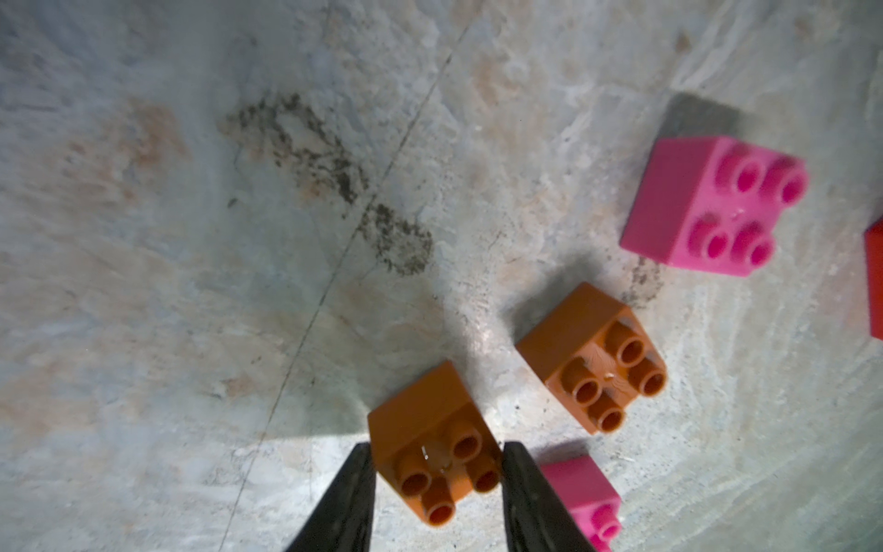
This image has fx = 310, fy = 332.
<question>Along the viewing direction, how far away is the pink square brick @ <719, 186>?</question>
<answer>79 millimeters</answer>
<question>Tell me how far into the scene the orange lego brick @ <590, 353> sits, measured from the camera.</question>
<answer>90 millimeters</answer>
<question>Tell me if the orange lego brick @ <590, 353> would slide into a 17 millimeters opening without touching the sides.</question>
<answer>No</answer>
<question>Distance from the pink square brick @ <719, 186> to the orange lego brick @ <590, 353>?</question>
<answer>52 millimeters</answer>
